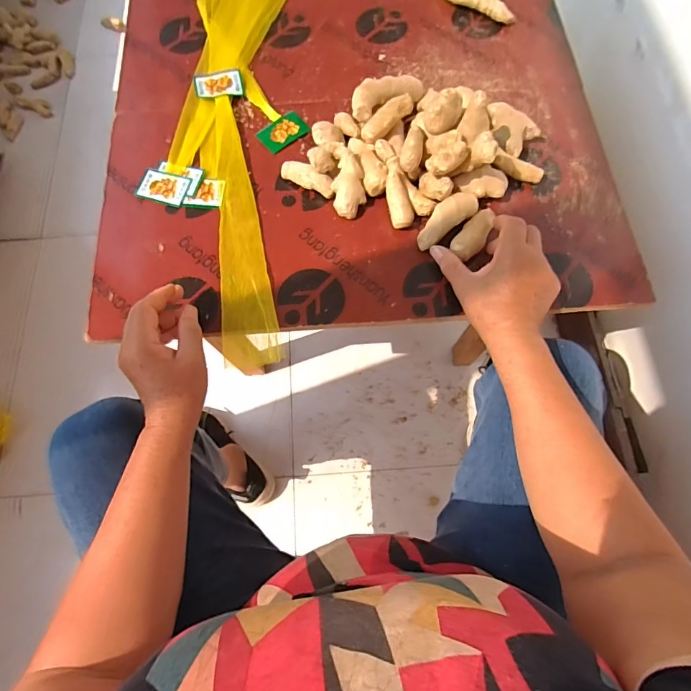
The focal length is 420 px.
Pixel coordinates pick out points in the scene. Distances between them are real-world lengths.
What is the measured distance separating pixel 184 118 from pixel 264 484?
0.616 m

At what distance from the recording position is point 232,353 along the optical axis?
0.890 meters

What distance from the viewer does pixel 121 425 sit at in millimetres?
410

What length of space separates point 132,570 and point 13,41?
1685mm

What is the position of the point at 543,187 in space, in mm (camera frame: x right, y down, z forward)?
(237, -189, 504)

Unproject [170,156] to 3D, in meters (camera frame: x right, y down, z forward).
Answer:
(-0.214, -0.231, 0.515)

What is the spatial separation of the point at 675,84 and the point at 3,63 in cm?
175.7

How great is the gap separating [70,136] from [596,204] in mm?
1328

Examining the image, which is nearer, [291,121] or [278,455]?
[291,121]

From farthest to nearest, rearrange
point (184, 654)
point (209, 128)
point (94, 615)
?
point (209, 128) → point (94, 615) → point (184, 654)

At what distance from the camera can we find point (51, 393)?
919 mm

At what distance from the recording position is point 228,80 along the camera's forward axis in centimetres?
54.5

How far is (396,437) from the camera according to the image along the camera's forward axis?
2.871ft

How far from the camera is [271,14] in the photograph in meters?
0.601

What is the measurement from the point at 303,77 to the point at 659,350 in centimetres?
68.9

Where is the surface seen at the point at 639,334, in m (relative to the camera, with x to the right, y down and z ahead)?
(0.505, -0.019, 0.721)

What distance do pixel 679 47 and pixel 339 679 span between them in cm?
87.0

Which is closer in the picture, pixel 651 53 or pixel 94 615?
pixel 94 615

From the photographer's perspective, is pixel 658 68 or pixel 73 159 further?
pixel 73 159

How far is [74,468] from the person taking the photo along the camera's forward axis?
1.263 ft

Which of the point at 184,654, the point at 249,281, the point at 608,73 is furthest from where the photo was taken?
the point at 608,73

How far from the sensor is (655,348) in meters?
0.694

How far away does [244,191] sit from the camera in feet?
1.630
